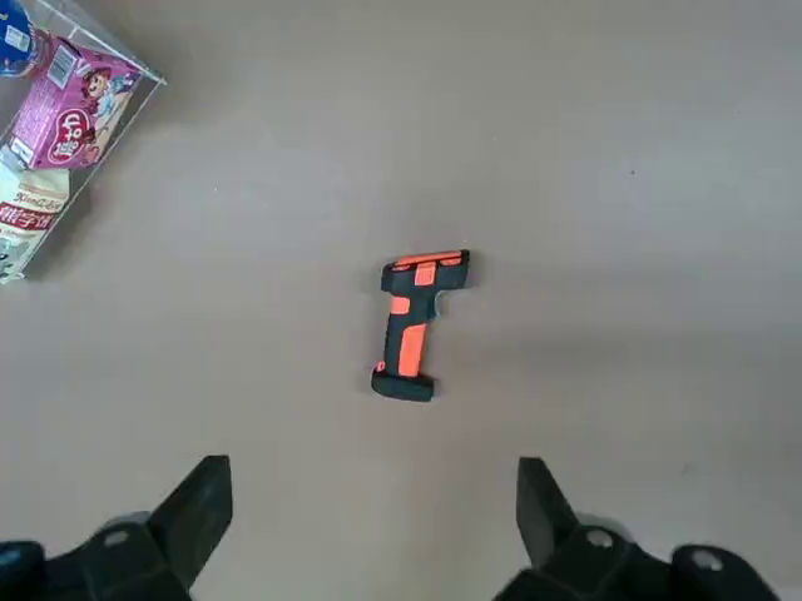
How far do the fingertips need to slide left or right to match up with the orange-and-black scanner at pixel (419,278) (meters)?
0.020 right

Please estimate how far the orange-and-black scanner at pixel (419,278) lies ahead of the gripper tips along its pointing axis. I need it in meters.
0.421

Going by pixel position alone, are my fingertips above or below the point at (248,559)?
above

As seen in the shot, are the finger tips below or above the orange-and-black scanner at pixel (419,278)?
below

